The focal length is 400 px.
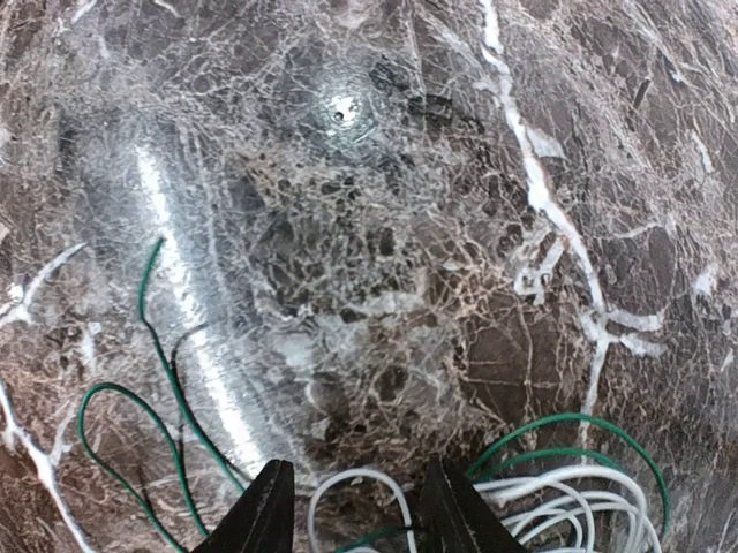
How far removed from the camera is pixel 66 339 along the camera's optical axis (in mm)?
119

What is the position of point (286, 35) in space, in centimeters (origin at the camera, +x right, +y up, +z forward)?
(-2.5, 8.3, 11.7)

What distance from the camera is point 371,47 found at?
11.3cm

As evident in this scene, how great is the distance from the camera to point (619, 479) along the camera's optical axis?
9.8cm

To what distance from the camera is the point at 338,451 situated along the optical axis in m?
0.108

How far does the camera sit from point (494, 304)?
10.6 centimetres

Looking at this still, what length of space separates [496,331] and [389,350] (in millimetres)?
31

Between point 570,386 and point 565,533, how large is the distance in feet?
0.172

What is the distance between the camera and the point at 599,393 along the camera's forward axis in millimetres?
101

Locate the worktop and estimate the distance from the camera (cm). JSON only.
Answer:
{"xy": [381, 265], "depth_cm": 10.9}

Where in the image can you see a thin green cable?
(137, 400)

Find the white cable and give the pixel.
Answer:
(364,472)

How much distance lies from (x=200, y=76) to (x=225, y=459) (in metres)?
0.129

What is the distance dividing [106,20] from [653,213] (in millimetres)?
231

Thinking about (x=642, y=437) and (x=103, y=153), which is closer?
(x=642, y=437)

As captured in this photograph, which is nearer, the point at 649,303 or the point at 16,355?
the point at 649,303

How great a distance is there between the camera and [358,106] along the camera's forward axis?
0.113m

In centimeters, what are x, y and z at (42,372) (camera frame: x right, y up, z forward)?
(-12.6, -3.8, 12.0)

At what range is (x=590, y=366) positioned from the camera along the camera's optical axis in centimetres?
10.1
